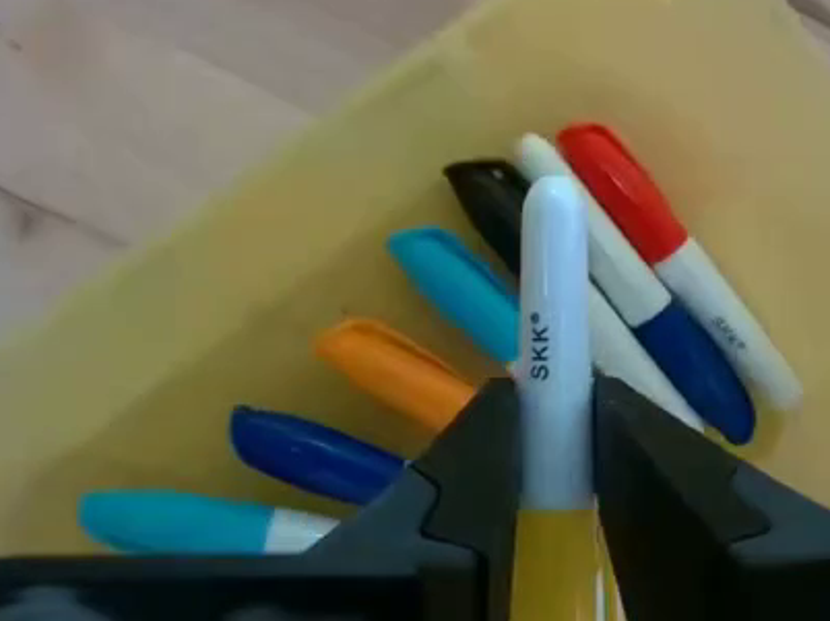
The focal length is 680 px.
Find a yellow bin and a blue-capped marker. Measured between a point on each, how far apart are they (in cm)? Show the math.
Yellow bin: at (641, 38), depth: about 17.2 cm
Blue-capped marker: at (306, 454), depth: about 14.5 cm
Offset across the image: about 12.7 cm
Depth offset = 17.2 - 14.5 = 2.7 cm
Total distance = sqrt(offset across the image^2 + depth offset^2) = sqrt(12.7^2 + 2.7^2) = 13.0 cm
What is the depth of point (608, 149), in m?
0.160
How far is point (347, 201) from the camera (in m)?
0.160
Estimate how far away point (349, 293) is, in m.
0.160
